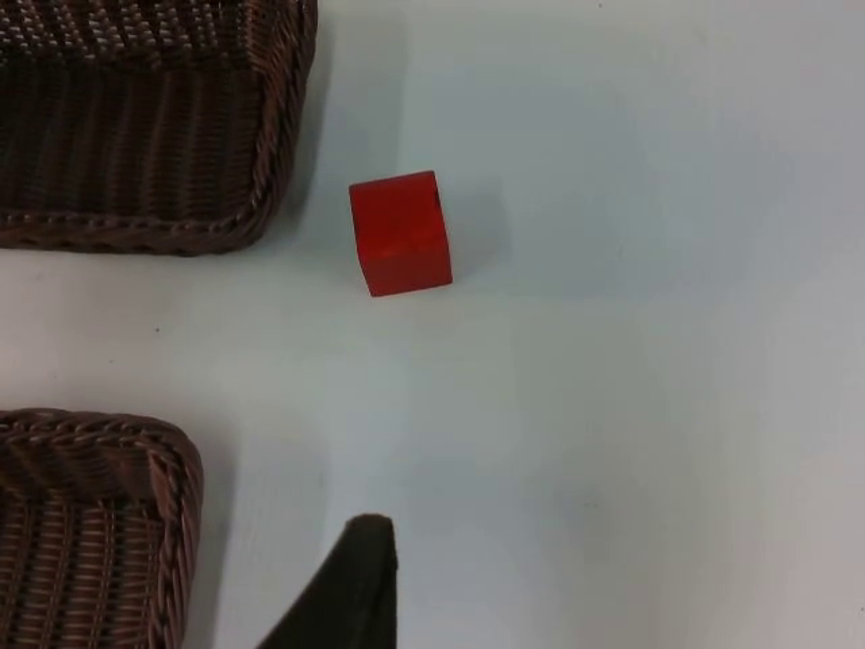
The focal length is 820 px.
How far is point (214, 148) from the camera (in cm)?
52.0
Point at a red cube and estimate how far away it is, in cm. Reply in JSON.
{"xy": [403, 253], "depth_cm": 44.4}
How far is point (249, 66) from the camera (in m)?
0.540
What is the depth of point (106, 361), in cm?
48.6
